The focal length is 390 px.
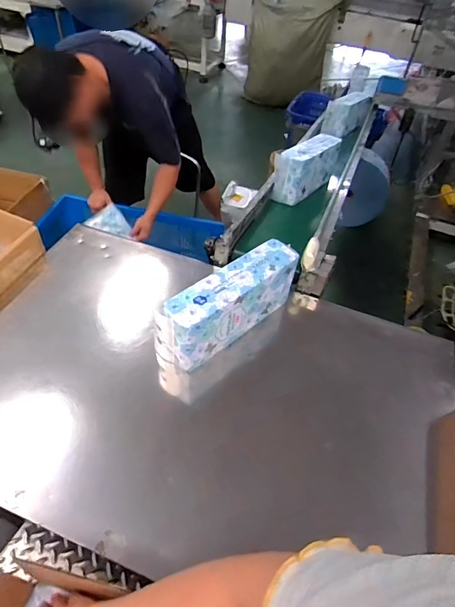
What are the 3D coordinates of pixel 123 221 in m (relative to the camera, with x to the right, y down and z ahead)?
(-0.418, -0.327, 1.570)

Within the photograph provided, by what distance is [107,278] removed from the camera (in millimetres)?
1043

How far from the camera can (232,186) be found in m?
1.407

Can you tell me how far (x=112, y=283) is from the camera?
103.4cm

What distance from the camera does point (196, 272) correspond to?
108.6cm

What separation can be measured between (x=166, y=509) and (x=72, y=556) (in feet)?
1.285

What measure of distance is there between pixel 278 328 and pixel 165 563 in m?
0.624

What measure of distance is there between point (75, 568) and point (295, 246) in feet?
3.908

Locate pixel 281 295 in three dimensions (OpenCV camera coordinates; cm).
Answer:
(14.0, -2.0, 101.4)

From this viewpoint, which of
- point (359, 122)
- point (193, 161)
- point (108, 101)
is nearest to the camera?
point (108, 101)

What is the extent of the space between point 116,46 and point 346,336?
120.5 cm

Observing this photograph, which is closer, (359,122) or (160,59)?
(160,59)

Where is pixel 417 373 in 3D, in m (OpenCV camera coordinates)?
(0.469, 0.172, 0.966)

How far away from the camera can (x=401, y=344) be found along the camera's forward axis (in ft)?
3.293

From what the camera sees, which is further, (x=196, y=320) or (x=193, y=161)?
(x=193, y=161)

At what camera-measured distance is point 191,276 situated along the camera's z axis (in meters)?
1.078

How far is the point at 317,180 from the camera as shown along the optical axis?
1.449 meters

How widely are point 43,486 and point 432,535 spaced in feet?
2.453

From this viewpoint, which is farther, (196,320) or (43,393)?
(43,393)

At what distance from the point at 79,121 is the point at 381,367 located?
125.1 centimetres

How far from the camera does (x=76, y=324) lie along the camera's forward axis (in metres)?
0.968

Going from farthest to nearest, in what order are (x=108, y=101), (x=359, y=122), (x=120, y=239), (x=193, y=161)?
(x=359, y=122), (x=193, y=161), (x=108, y=101), (x=120, y=239)

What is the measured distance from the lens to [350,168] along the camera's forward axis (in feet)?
5.926
